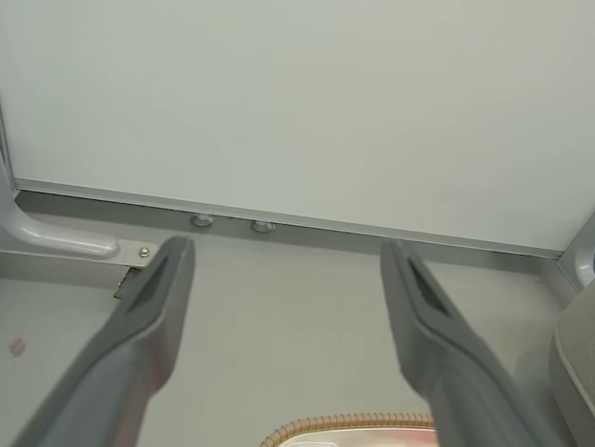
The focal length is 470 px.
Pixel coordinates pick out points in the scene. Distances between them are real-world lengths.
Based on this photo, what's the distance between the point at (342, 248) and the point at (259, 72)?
0.369 metres
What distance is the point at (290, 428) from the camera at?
0.398 metres
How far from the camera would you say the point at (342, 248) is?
0.848 metres
